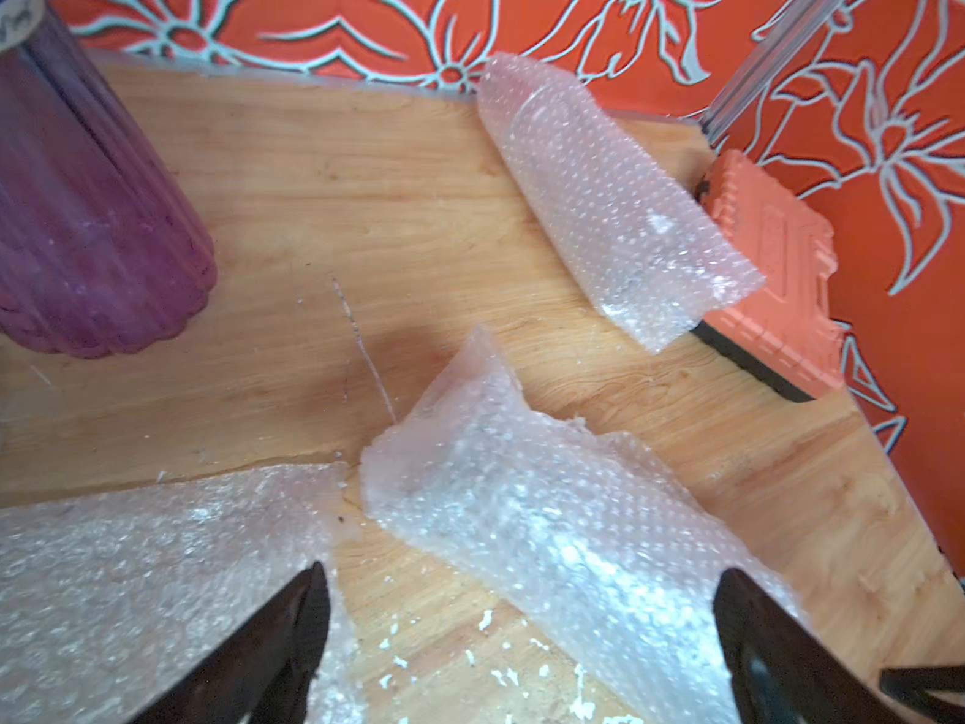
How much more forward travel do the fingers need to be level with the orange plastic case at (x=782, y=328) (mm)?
327 mm

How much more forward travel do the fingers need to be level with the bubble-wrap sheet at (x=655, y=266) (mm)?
257 mm

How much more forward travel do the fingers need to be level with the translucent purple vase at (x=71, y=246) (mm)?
109 mm

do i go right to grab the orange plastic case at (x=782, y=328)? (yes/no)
Yes

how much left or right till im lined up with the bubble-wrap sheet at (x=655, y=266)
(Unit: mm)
103 mm right

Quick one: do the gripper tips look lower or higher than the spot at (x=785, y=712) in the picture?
Higher

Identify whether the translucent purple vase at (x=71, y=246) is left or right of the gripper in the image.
Left

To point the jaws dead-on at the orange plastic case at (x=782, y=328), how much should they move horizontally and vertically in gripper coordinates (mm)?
264 mm right, 79 mm down

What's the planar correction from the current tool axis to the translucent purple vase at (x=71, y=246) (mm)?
188 mm left, 49 mm up

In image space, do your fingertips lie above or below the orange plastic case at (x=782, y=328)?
Below

